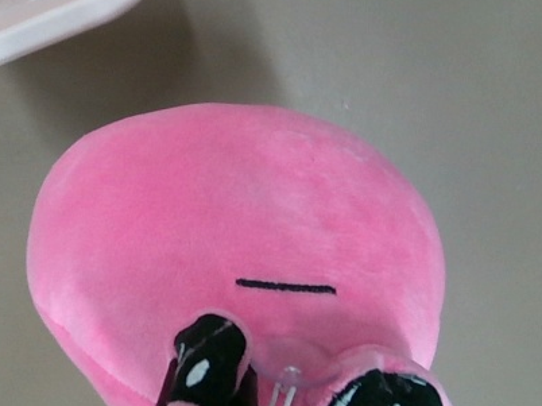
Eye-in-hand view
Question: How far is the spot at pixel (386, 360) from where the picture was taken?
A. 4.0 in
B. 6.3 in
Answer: B. 6.3 in

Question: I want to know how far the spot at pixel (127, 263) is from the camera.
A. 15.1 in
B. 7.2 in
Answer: B. 7.2 in

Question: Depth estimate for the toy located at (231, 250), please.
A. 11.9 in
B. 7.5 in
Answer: B. 7.5 in

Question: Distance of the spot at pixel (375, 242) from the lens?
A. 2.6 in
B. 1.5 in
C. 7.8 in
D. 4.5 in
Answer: C. 7.8 in

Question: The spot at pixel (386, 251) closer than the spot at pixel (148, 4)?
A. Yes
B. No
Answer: A. Yes

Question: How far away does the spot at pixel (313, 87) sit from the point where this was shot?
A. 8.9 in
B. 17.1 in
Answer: B. 17.1 in

